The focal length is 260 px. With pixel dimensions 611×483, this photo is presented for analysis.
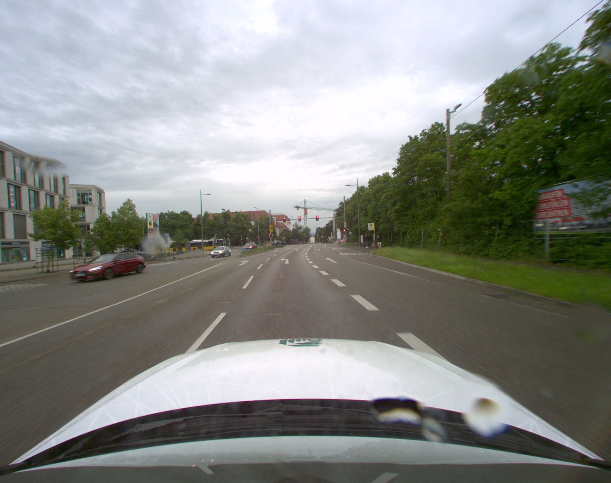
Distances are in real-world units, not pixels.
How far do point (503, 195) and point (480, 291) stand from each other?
30.1ft

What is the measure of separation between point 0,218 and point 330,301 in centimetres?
4783

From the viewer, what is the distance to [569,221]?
466 inches

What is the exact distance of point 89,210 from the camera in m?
59.2

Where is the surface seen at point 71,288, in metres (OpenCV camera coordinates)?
(-10.15, 2.03, 11.08)

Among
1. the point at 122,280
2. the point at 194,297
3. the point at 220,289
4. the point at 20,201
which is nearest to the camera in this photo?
the point at 194,297

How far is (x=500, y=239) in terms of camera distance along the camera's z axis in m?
14.8

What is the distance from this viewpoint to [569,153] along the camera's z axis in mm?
11553

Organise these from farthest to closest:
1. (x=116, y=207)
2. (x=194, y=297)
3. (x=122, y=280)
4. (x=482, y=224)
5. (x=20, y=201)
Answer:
(x=20, y=201)
(x=116, y=207)
(x=482, y=224)
(x=122, y=280)
(x=194, y=297)

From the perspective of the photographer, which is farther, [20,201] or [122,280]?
[20,201]

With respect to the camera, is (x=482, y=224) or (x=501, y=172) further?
(x=482, y=224)

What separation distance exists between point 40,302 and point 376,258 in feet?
59.4

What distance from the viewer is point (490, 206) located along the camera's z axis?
15.5m

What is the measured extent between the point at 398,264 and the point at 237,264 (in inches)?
419

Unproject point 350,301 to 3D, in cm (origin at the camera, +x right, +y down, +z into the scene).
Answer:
(105, 140, 627)

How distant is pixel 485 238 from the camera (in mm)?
16339

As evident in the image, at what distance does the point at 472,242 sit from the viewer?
17.6 m

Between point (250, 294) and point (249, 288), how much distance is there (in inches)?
36.8

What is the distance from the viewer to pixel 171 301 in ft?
22.5

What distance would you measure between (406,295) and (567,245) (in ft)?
32.8

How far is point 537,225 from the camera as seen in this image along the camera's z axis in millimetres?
13579

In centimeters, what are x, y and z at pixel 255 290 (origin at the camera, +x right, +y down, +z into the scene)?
(-159, 151, 820)
